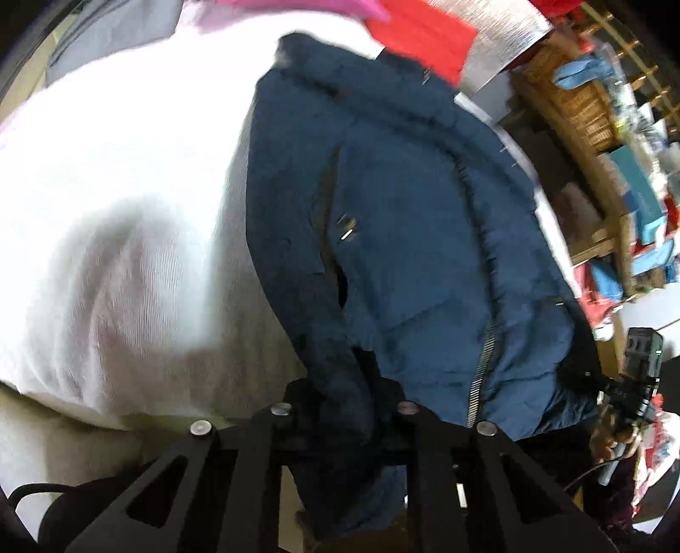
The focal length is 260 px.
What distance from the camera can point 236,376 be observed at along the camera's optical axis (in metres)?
0.127

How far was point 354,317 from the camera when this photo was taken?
0.159 metres

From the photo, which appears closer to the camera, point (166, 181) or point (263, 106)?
point (166, 181)

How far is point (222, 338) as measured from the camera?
5.15 inches

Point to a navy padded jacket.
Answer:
(404, 221)

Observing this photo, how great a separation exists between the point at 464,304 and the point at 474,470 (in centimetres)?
16.3

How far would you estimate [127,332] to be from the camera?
10.8 centimetres

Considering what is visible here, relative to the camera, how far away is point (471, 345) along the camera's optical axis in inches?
7.54

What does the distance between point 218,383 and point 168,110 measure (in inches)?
9.12

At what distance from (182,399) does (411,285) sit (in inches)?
6.50

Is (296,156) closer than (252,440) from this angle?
No

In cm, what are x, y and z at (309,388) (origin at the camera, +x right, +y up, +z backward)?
(-1.2, -3.8, -9.7)

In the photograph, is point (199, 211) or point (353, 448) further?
point (199, 211)

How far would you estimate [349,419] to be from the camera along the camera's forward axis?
81 mm

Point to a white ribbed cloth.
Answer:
[106,204]

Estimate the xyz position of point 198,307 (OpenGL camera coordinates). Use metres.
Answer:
(-0.079, -0.009, -0.131)

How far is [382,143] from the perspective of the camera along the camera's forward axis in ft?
0.715

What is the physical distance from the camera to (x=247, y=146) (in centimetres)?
17.4

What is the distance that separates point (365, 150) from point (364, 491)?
0.781 feet
